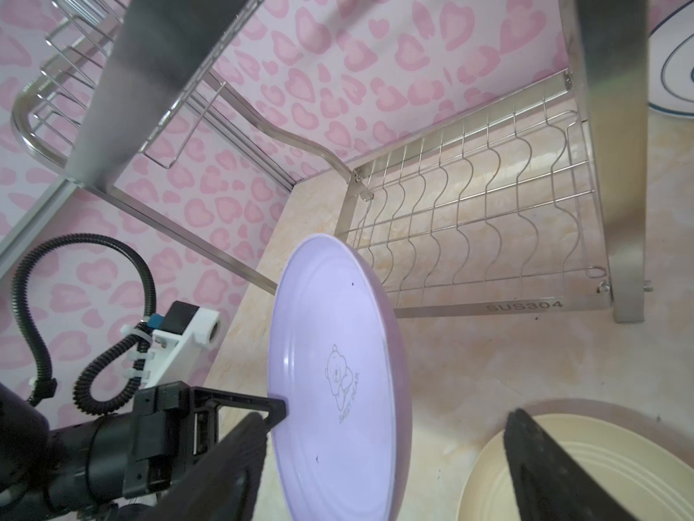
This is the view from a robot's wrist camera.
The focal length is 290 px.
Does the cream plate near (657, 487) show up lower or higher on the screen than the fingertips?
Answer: lower
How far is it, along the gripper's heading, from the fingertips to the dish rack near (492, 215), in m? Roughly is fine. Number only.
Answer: 0.31
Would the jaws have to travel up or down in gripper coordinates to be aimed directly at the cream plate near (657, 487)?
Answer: down
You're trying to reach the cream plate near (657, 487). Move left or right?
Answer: right
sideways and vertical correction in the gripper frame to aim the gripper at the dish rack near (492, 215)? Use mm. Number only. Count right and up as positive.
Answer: (+152, -36)
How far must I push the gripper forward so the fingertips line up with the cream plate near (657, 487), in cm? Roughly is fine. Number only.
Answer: 5
